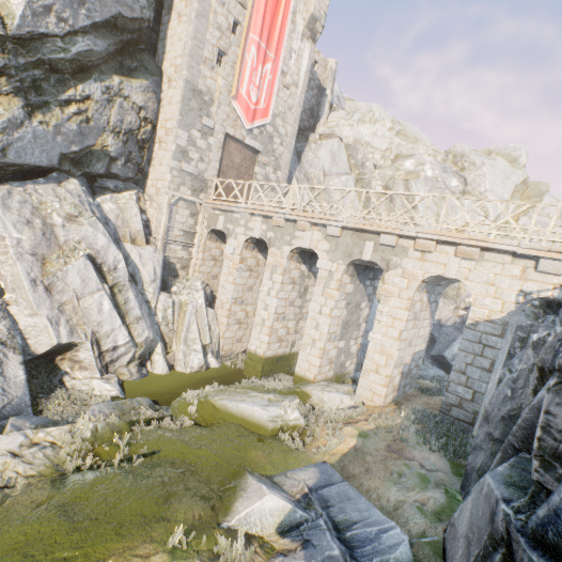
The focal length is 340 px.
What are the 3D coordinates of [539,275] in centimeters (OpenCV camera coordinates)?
(759, -14, 1012)

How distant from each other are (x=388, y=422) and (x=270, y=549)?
5675 mm

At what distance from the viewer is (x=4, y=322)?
1129 centimetres

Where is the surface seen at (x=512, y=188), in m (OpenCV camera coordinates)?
(19.99, -7.88, 30.19)

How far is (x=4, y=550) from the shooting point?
5553 millimetres

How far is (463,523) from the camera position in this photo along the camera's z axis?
5.44 m

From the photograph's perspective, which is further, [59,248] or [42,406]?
[59,248]

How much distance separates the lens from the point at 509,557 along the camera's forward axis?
4.05m

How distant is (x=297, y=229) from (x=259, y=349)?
6.08m

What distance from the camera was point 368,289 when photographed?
16458 mm

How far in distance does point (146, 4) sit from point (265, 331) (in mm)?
16173

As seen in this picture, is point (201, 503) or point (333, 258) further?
point (333, 258)

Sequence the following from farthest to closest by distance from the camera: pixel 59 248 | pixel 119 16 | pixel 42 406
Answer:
pixel 119 16, pixel 59 248, pixel 42 406

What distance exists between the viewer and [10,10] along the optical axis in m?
11.5

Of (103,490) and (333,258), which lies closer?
(103,490)

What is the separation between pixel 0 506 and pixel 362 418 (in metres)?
9.90

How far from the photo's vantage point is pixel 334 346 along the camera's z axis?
49.9ft

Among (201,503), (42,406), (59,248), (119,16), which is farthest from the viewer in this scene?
(119,16)

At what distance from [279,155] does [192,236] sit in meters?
8.61

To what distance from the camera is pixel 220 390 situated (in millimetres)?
12133

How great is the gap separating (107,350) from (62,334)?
190 centimetres

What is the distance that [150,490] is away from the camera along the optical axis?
685 cm

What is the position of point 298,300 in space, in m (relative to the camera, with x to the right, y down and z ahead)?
(0.90, 1.07, 17.53)
